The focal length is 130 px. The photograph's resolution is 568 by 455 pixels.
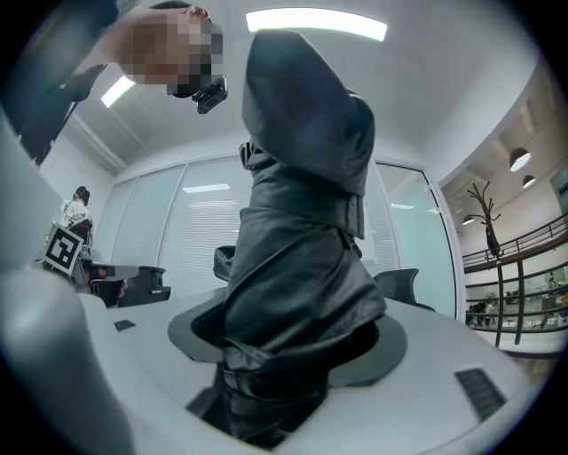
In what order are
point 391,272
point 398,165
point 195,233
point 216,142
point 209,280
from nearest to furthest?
point 391,272 → point 209,280 → point 195,233 → point 398,165 → point 216,142

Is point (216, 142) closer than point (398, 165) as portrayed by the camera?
No

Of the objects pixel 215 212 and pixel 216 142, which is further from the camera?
pixel 216 142

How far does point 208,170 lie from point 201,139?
71.2cm

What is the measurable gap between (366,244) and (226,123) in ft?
7.277

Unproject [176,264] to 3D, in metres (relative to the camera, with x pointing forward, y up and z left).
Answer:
(0.937, -0.345, 0.932)

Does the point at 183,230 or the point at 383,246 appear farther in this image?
the point at 183,230

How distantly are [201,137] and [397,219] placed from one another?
252.4cm

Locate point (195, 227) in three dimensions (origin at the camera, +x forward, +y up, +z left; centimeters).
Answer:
(104.5, -2.7, 78.1)

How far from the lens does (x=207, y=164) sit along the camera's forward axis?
4.266 feet

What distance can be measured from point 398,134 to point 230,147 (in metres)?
2.331

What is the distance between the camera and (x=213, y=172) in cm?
124.9

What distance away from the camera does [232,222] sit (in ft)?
3.426

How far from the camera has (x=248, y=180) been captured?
118.2cm

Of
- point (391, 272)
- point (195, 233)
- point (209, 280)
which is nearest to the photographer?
point (391, 272)

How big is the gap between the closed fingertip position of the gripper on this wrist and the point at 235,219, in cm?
102.8

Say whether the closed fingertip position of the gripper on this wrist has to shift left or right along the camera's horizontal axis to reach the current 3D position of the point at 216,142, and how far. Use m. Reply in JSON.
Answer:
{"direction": "left", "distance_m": 0.861}

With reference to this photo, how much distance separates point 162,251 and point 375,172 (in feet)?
7.213

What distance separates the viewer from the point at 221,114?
64.86 inches

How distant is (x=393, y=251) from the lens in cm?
90.3

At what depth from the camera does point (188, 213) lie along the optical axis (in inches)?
43.12

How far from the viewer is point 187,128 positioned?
162.3 cm

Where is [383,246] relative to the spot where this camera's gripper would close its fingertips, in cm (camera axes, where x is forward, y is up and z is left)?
(81.6, -12.7, -78.7)

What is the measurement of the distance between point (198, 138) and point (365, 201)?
86.88 inches

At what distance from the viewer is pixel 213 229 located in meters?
1.031

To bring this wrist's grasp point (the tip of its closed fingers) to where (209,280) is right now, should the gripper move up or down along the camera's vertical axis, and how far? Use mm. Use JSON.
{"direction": "down", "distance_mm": 372}

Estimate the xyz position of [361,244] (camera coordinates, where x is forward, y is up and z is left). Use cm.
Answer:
(93.5, -15.8, -57.7)
